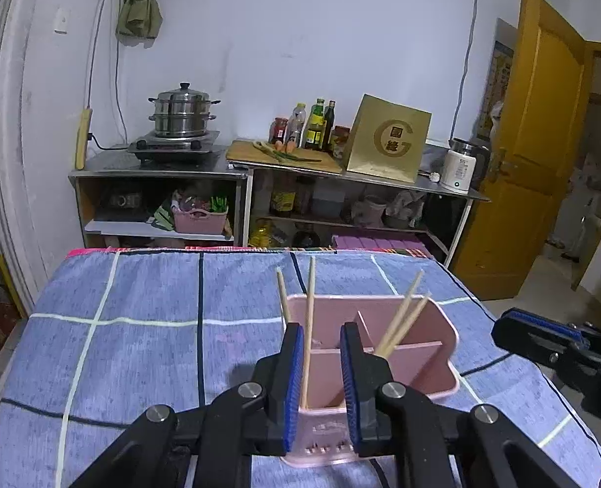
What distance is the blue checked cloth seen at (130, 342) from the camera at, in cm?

About 32.7 cm

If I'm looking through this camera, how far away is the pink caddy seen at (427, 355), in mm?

About 245 mm

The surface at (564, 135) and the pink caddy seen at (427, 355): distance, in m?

About 1.921 m

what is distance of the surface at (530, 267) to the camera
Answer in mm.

About 1731 mm

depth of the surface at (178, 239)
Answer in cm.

About 127.3 cm

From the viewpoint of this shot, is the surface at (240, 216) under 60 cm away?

Nope

